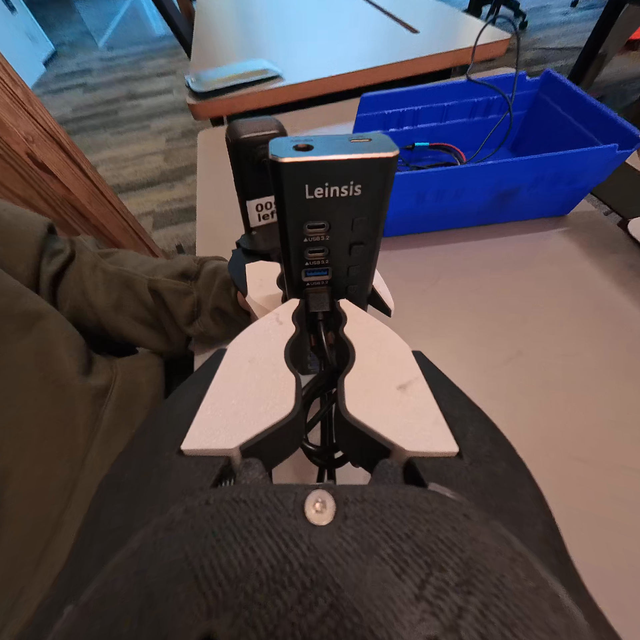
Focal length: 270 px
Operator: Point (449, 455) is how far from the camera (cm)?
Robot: Roughly 6.3 cm.
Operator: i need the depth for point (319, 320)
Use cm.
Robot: Point (319, 320) sits about 13.9 cm away.
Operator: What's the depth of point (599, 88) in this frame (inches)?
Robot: The camera is 75.5 in from point (599, 88).
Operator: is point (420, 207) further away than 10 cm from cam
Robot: Yes
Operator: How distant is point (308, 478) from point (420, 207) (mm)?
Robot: Best guess: 335 mm.
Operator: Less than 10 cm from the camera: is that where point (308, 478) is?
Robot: No
